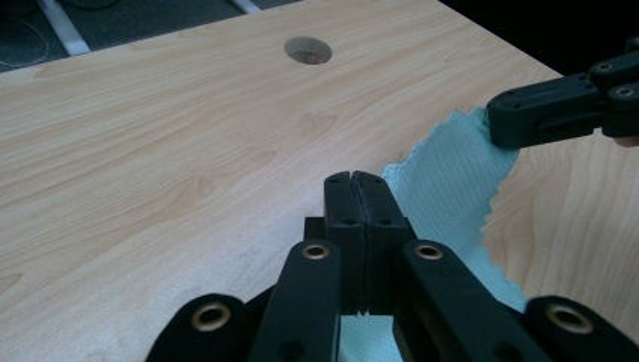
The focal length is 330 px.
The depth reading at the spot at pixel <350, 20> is 390 mm.
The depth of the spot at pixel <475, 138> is 155 mm.
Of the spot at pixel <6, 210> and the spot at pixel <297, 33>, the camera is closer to the spot at pixel <6, 210>.
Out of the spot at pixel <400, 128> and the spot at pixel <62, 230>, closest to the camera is the spot at pixel <62, 230>.
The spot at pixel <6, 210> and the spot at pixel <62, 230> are 35 mm apart.
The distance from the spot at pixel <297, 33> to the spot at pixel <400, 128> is 161 mm.
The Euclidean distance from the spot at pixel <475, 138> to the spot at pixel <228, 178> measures 158 mm.
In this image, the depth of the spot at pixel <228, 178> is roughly 230 mm.
